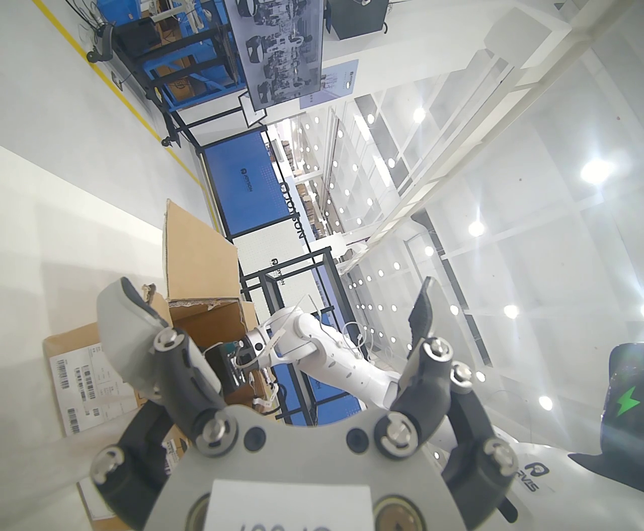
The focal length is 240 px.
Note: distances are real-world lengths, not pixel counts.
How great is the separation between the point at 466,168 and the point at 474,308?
8.912 feet

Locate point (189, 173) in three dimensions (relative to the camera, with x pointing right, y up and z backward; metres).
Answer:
(-1.511, 1.237, -3.046)

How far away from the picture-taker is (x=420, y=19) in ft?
9.85

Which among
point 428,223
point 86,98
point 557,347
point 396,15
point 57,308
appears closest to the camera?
point 57,308

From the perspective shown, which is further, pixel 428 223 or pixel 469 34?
pixel 428 223

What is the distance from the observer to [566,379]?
11.896ft

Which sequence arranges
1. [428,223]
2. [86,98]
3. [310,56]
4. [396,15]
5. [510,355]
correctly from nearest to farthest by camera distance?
[86,98] < [310,56] < [396,15] < [510,355] < [428,223]

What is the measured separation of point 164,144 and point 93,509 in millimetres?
2989

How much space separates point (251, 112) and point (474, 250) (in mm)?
4499

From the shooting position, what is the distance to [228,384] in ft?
1.05

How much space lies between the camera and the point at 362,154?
518.5cm

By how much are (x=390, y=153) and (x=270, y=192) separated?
2.98 m

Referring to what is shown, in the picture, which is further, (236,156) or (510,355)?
(510,355)

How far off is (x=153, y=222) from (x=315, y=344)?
1.91 metres

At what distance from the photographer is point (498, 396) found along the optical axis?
448.0 centimetres

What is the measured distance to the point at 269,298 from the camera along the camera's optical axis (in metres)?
1.17

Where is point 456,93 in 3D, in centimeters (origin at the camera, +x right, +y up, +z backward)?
(258.3, 305.8, -397.0)

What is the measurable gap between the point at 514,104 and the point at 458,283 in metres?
3.33

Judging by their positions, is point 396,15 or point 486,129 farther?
point 486,129

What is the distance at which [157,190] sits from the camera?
6.733ft

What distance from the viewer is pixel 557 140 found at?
348.0cm

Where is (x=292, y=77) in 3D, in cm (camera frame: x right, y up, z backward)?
(-15.7, 200.9, -243.3)

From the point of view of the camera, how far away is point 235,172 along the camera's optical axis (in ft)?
11.84
